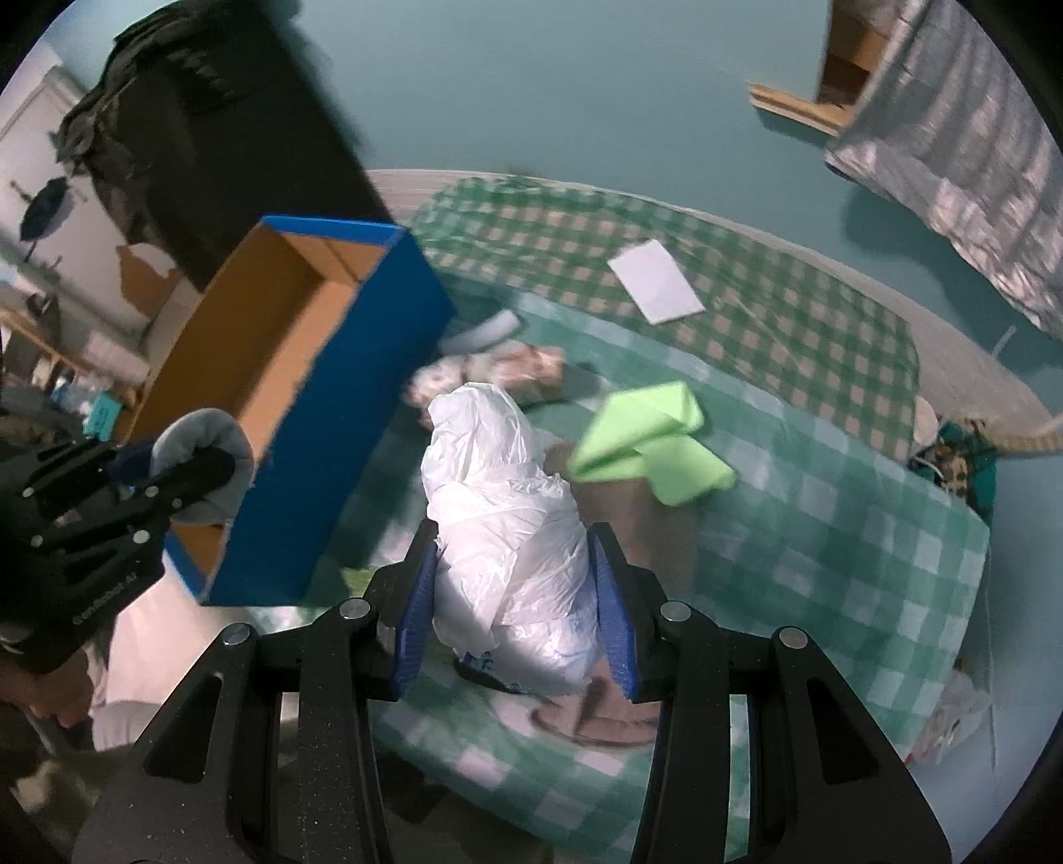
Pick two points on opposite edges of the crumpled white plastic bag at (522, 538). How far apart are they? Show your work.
Actual size ≈ 3.9 cm
Edge pixels: (438, 545), (585, 533)
Size in the image = sqrt((585 - 438)^2 + (545 - 533)^2) = 147 px
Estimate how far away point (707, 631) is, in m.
0.07
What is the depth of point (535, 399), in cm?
29.8
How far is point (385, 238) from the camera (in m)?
0.28
